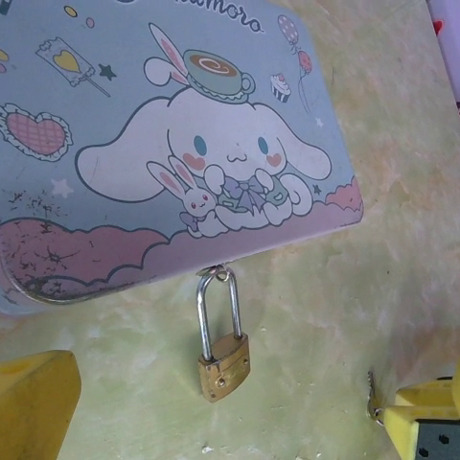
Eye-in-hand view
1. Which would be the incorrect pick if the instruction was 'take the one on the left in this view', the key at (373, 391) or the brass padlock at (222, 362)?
The key.
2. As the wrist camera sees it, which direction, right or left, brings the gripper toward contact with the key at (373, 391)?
Right.
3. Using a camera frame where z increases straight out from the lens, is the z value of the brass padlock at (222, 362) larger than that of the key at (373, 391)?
No.
